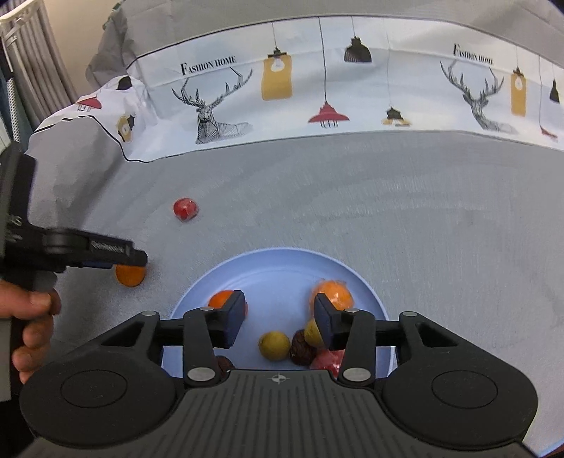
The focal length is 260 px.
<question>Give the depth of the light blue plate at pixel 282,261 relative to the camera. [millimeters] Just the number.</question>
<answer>266</answer>
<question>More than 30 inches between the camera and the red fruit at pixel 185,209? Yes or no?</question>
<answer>no</answer>
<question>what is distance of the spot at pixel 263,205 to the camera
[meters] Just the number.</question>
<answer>0.349</answer>
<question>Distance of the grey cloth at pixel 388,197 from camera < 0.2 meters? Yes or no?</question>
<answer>no</answer>
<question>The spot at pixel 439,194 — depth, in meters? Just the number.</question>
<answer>0.312</answer>
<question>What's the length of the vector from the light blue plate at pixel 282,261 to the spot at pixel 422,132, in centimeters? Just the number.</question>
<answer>37.0</answer>
